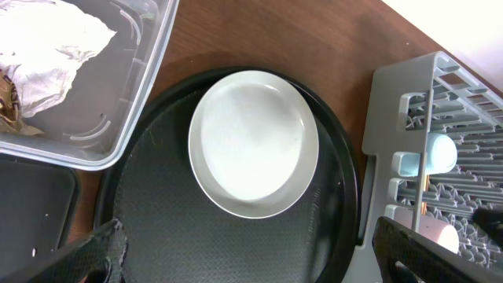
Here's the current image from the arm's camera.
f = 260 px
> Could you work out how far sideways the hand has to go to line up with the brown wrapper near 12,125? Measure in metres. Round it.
Left: 0.19m.
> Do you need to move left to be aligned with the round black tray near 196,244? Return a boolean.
True
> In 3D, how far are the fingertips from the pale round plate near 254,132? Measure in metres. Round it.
0.25m.
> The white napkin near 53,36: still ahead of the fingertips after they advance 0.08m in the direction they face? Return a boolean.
True
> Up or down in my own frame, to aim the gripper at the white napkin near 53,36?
Up.
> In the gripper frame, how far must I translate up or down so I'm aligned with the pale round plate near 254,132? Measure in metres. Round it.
Down: 0.07m.
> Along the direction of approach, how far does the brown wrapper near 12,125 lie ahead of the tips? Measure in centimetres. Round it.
11cm.
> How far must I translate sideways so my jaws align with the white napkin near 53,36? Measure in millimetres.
Left: 176mm.
